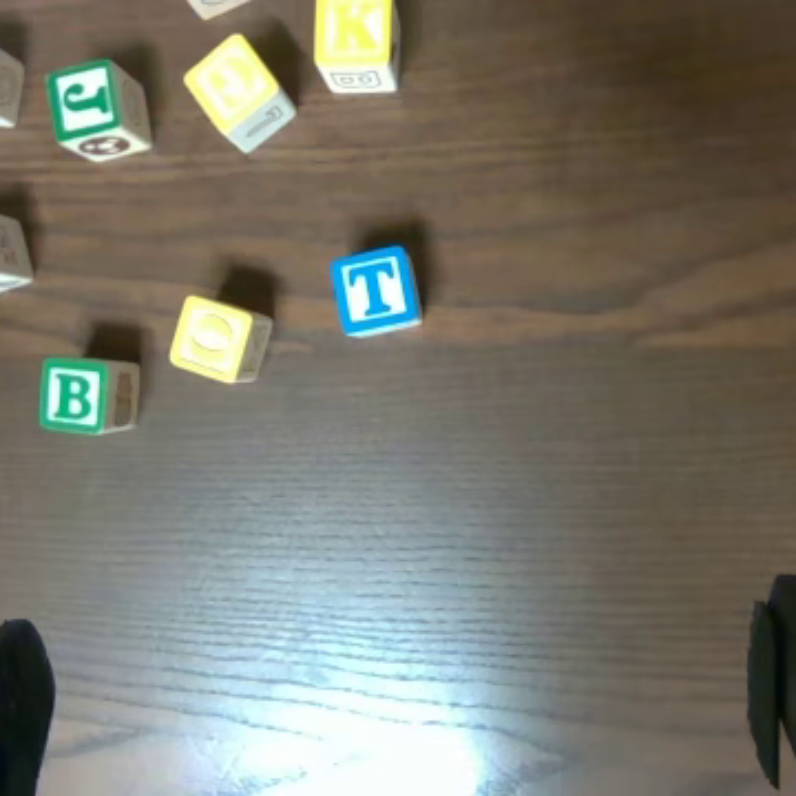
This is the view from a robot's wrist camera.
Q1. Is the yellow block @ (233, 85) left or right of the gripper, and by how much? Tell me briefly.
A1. 2.4 inches to the left or so.

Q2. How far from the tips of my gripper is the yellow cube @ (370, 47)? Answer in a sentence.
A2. I'd put it at 9.9 inches.

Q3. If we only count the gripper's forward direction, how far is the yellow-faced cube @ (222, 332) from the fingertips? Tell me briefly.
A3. Still 8.1 inches.

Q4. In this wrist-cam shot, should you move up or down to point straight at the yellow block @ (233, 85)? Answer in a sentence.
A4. It's up.

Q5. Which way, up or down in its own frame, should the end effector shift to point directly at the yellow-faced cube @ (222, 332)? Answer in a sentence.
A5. Shift down.

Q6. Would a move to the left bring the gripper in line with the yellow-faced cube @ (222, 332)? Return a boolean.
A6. True

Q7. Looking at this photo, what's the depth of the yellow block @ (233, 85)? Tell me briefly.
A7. Estimated at 11.3 inches.

